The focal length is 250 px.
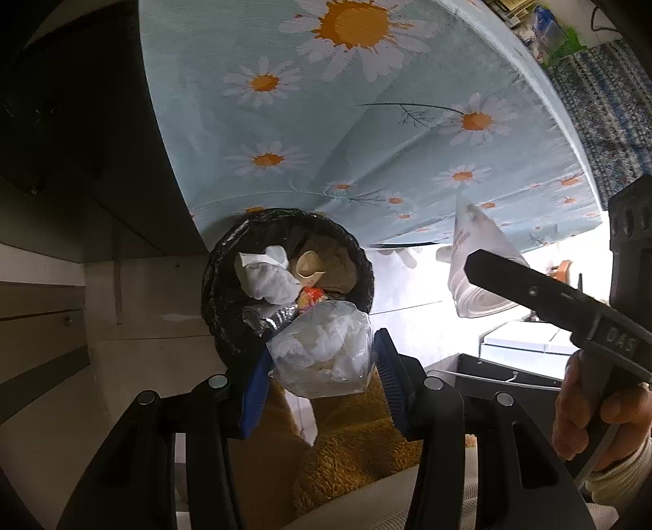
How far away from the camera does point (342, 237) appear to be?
0.398m

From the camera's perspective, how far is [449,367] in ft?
4.027

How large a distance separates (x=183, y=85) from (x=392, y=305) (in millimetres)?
1101

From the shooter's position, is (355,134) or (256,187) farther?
(256,187)

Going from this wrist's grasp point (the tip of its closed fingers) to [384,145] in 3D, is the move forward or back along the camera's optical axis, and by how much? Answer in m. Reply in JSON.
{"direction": "forward", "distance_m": 0.037}

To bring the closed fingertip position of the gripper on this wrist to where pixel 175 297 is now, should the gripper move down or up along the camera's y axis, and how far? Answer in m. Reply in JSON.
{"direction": "down", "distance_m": 0.049}

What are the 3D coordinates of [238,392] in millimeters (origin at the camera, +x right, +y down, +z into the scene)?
(-29, 39, 71)

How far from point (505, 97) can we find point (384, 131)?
86 millimetres

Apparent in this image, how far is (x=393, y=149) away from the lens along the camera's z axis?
173 mm

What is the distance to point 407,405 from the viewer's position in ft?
0.224

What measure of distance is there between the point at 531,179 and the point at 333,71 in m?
0.246

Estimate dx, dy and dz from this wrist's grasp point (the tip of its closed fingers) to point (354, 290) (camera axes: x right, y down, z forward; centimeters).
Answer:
(4.7, -0.6, 29.2)

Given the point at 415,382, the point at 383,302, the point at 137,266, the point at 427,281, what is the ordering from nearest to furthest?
1. the point at 415,382
2. the point at 137,266
3. the point at 383,302
4. the point at 427,281

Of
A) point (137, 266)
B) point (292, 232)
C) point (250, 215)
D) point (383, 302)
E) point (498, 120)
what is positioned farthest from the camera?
point (383, 302)

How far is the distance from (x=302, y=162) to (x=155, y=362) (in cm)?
84.2

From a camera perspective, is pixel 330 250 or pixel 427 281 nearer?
pixel 330 250

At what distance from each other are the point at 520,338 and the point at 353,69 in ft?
5.347

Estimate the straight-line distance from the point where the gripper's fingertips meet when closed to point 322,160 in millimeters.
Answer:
143

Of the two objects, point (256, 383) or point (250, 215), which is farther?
point (250, 215)

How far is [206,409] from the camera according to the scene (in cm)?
5.9

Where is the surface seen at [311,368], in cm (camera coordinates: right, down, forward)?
(-0.6, 3.5, 8.6)

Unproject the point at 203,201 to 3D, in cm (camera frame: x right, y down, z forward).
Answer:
(-12.6, -7.3, 22.8)

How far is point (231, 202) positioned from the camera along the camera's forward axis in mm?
262

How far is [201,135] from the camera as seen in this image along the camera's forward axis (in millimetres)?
123

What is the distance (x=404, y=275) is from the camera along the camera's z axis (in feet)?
3.691

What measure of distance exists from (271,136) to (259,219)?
19.8 centimetres

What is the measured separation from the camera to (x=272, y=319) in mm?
398
